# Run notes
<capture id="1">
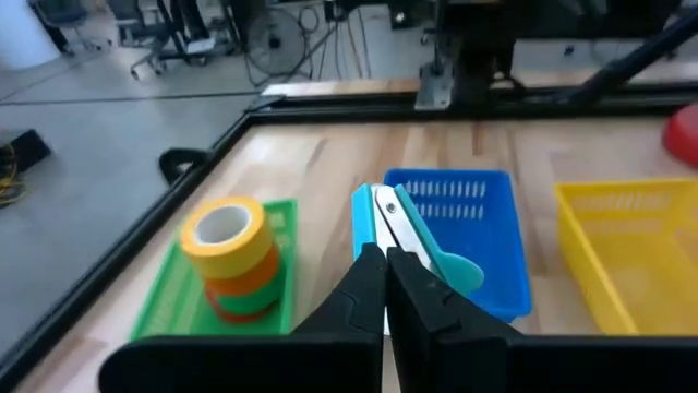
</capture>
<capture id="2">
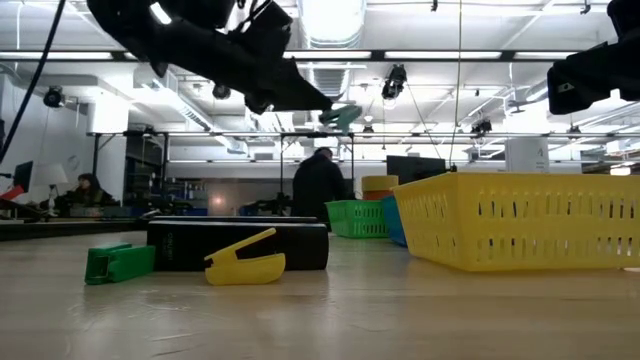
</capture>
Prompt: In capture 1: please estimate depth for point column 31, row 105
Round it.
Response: 356 centimetres.

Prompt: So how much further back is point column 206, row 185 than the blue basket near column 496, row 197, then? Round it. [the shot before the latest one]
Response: 15 centimetres.

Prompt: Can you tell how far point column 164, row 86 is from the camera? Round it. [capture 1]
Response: 345 centimetres.

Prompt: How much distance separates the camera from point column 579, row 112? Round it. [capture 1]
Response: 47 centimetres.

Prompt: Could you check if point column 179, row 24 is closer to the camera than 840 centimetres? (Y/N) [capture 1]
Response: Y.

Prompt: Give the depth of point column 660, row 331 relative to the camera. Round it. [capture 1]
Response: 25 centimetres.

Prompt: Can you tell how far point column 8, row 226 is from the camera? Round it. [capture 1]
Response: 197 centimetres.

